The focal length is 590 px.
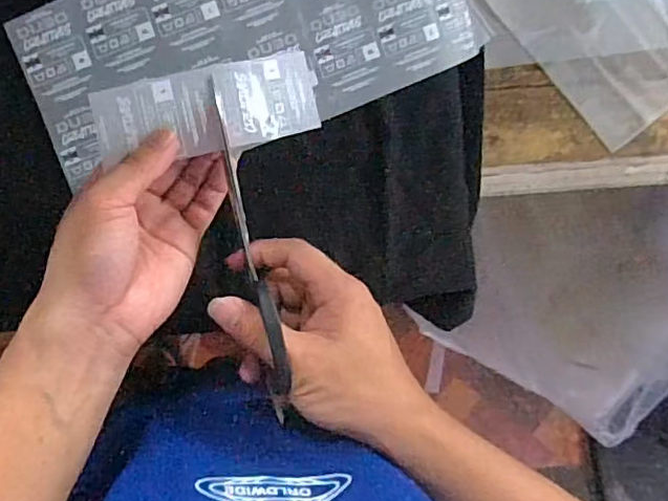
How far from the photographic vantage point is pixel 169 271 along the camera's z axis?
0.327 meters

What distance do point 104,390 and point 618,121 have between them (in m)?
0.557

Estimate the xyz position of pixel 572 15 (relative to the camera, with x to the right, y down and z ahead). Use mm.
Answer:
(231, -238, 622)

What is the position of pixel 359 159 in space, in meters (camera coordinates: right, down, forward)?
(0.015, -0.068, 0.439)

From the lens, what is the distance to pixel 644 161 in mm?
657

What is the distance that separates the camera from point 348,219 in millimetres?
442

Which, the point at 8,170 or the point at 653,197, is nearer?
the point at 8,170

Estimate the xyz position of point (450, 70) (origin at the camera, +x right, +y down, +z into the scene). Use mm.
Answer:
(84, -137, 458)

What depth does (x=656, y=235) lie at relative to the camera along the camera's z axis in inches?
41.05

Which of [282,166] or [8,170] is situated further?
[8,170]

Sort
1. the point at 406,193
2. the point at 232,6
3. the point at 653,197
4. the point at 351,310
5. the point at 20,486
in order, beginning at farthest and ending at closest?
the point at 653,197 → the point at 406,193 → the point at 232,6 → the point at 351,310 → the point at 20,486

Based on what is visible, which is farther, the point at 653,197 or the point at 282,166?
the point at 653,197

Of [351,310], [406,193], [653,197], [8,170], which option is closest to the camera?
[351,310]

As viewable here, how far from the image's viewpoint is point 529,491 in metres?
0.343

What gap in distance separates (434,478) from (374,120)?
9.27 inches

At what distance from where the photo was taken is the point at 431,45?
445 mm

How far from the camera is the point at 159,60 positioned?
397 mm

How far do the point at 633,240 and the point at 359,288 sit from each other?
2.729 ft

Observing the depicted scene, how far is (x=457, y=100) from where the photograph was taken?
0.466m

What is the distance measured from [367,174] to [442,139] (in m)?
0.066

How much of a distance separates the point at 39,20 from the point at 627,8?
56.4cm

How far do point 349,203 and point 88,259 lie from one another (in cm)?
20.9

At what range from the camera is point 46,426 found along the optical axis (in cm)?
28.7
